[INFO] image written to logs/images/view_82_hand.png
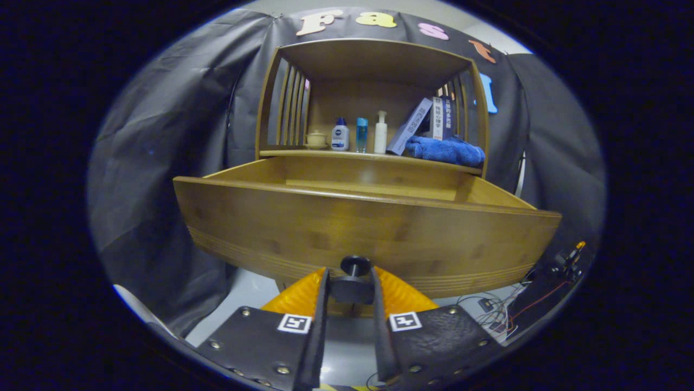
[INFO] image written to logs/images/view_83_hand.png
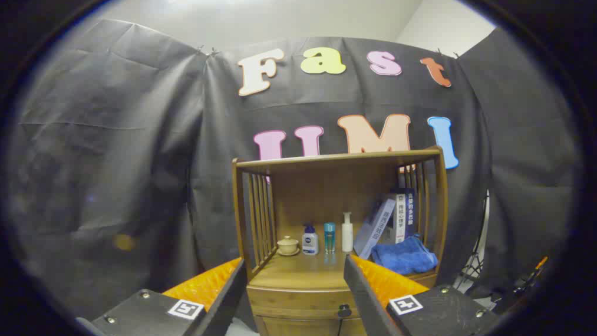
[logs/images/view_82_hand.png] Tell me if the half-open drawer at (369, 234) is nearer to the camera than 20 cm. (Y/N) Y
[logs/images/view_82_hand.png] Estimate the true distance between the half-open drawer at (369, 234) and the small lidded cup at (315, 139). 56.3 cm
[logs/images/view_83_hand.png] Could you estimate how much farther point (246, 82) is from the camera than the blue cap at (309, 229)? 23.9 cm
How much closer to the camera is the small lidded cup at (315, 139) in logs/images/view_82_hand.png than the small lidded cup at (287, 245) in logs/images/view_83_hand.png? 11.7 cm
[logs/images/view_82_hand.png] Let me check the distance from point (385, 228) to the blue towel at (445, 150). 29.4 cm
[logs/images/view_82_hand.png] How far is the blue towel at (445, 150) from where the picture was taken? 32.6 cm
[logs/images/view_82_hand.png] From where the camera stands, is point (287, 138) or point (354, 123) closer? point (287, 138)
